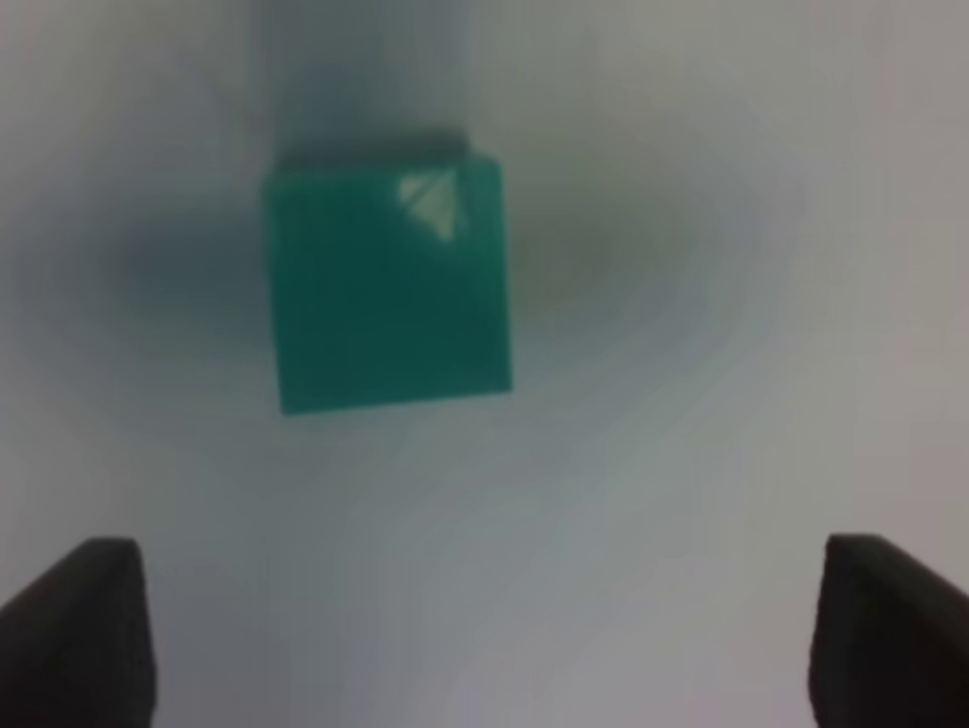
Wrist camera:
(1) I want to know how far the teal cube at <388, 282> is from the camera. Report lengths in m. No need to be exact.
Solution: 0.17 m, roughly.
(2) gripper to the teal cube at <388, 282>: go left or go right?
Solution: From what I can see, left.
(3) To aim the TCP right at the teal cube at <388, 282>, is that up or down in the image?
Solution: Move the hand up.
